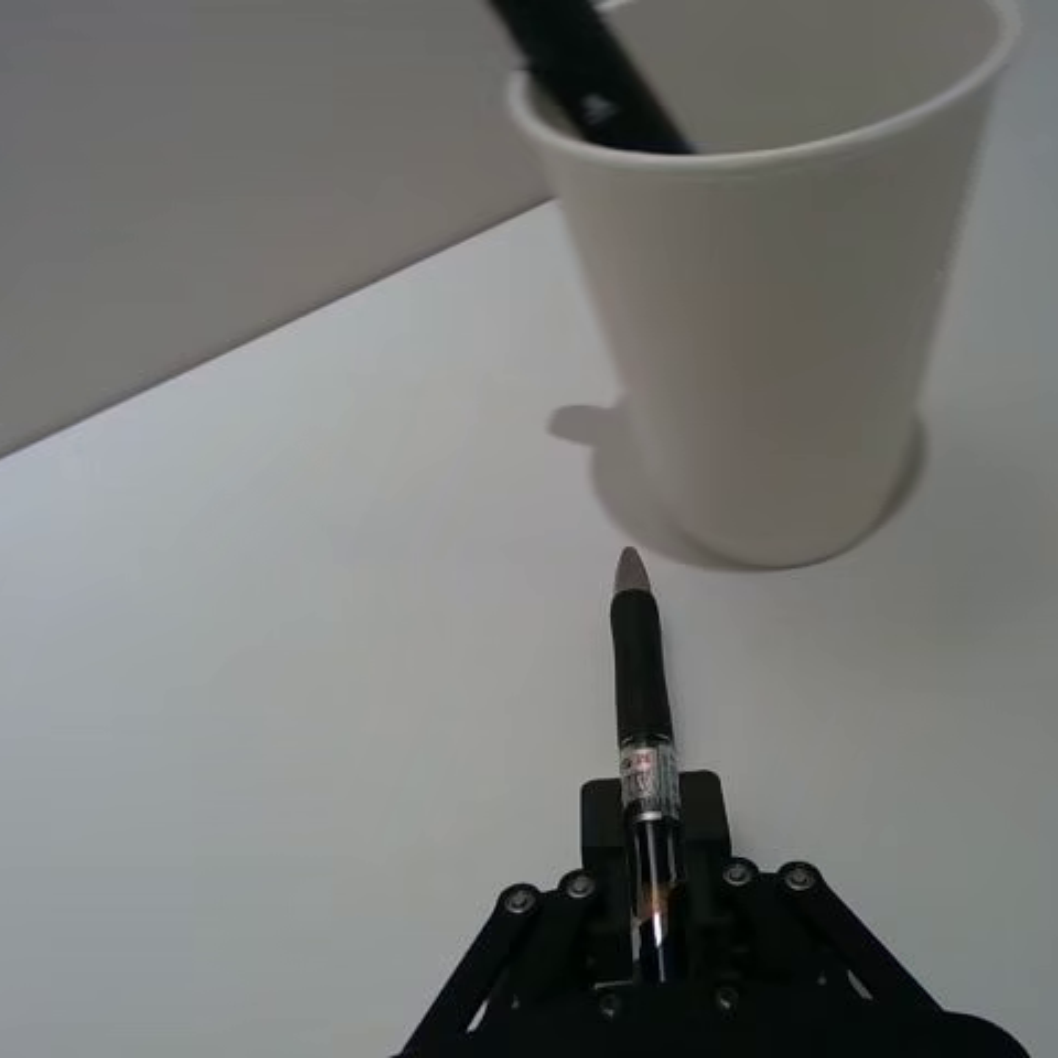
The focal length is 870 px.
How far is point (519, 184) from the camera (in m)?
0.36
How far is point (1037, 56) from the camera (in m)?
0.39
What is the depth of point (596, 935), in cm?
14.4
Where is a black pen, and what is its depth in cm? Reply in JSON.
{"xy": [578, 60], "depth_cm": 14.6}
